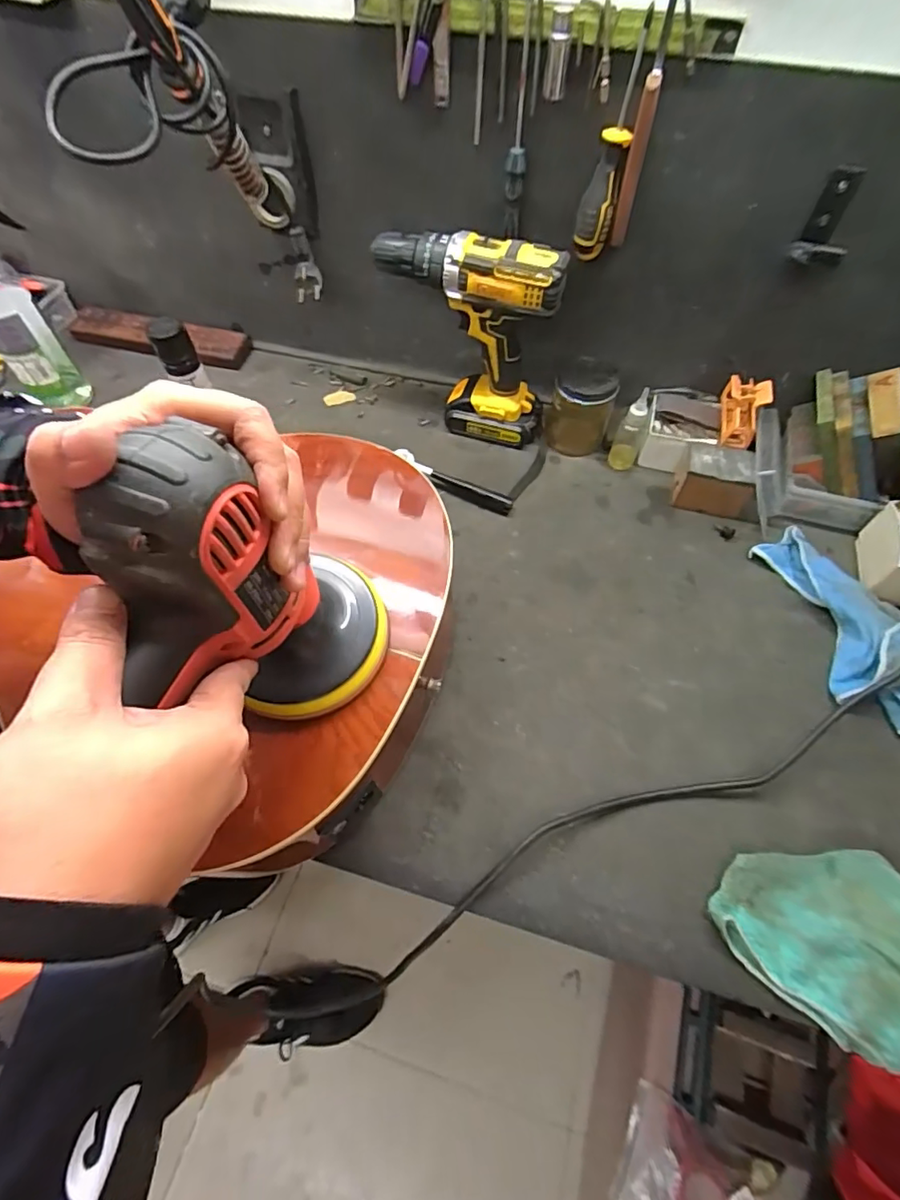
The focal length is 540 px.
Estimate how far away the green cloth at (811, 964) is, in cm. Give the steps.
Opposite edges: (872, 850), (872, 1064)
Physical span parallel to the image plane ~ 15.1 cm
Span in the image = 1064 - 850 = 214 px
Distance = focal length * physical span / span in the image = 540 * 15.1 / 214 = 38.1 cm
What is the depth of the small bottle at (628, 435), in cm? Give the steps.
Opposite edges: (647, 388), (617, 471)
Physical span parallel to the image plane ~ 10.0 cm
Span in the image = sqrt((647 - 617)**2 + (471 - 388)**2) = 88 px
Distance = focal length * physical span / span in the image = 540 * 10.0 / 88 = 61.4 cm
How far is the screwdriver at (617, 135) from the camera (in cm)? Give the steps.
Opposite edges: (648, 9), (589, 262)
Physical span parallel to the image plane ~ 22.3 cm
Span in the image = sqrt((648 - 589)**2 + (262 - 9)**2) = 260 px
Distance = focal length * physical span / span in the image = 540 * 22.3 / 260 = 46.3 cm
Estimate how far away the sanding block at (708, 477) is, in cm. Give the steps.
Opposite edges: (673, 483), (755, 482)
Physical span parallel to the image plane ~ 9.0 cm
Span in the image = sqrt((755 - 673)**2 + (483 - 482)**2) = 82 px
Distance = focal length * physical span / span in the image = 540 * 9.0 / 82 = 59.3 cm
